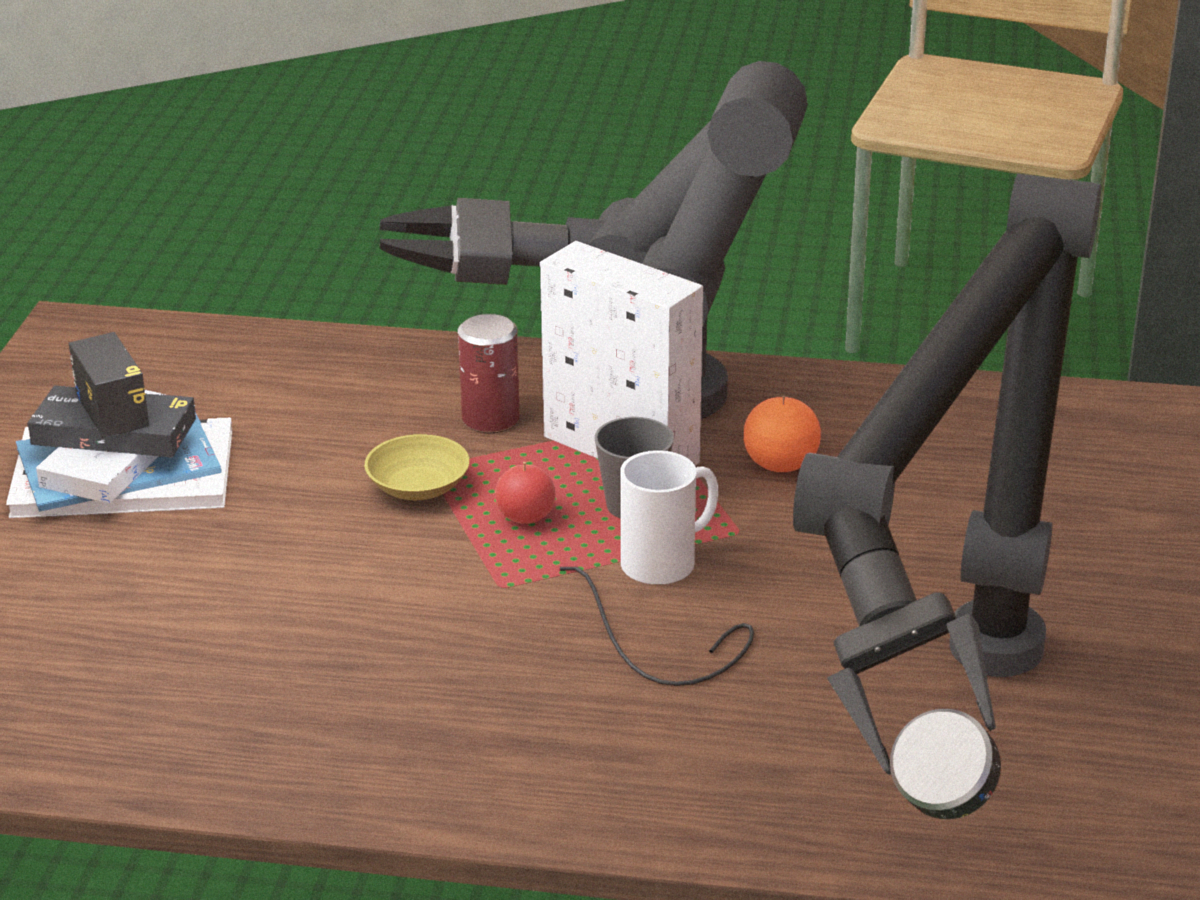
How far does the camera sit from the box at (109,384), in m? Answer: 2.44 m.
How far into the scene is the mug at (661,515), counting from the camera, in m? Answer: 2.33 m.
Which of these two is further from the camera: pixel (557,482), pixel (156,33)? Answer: Pixel (156,33).
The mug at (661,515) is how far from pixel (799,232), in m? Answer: 2.68 m.
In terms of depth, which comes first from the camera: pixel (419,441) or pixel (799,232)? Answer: Pixel (419,441).
